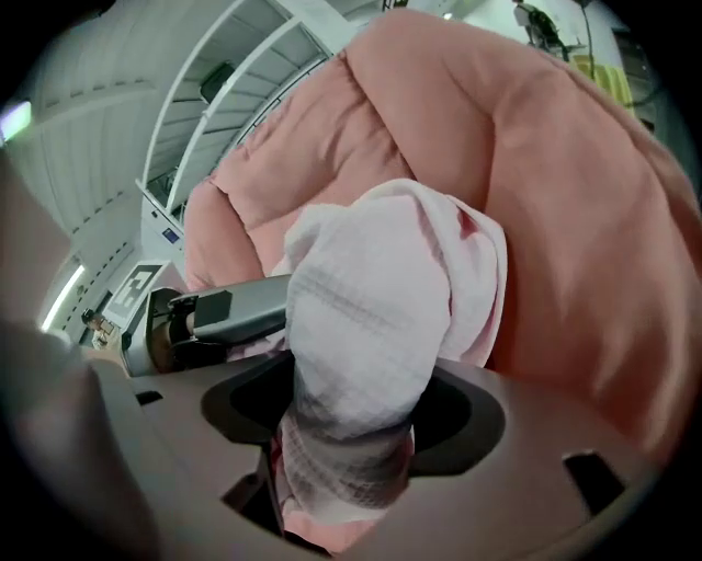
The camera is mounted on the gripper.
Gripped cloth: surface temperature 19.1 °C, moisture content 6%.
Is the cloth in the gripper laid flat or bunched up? It is bunched up.
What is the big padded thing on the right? It is a salmon-pink cushion.
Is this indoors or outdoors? Indoors, in a large room
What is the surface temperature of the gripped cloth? The surface temperature of the gripped cloth is 19.1 °C.
I need the depth offset of the spot at pixel (205, 262) relative to the spot at pixel (353, 419), please. Reply in plain English. Estimated 22.6 centimeters.
From this vantage point, how far off is the pale pink waffle-weave cloth at (384, 318)? Reply in plain English. 5.7 centimeters from the camera.
Estimate the distance from the camera to the spot at pixel (344, 398). Reply in plain English. About 5.7 centimeters from the camera.
What distance separates the spot at pixel (421, 164) from the camera? Reply in plain English. About 15.8 centimeters from the camera.
